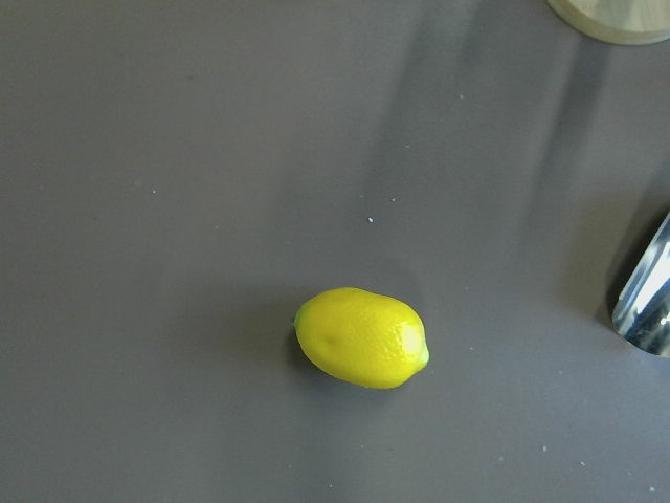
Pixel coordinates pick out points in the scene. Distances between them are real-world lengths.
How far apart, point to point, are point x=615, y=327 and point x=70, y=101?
distance from point x=615, y=327 to point x=70, y=101 is roughly 44.9 centimetres

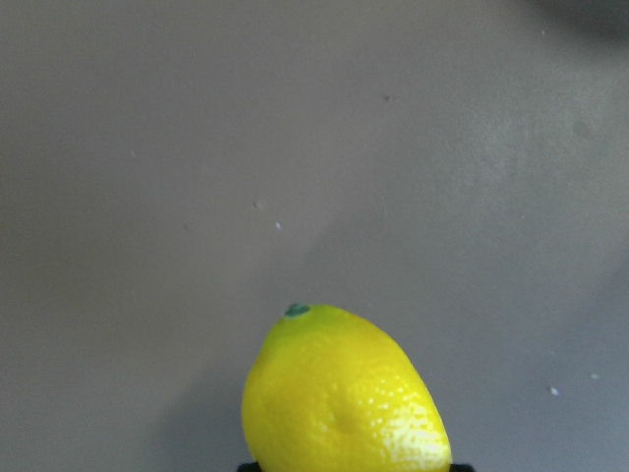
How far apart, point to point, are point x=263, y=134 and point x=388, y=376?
distance from point x=263, y=134 to point x=388, y=376 is roughly 15.4 centimetres

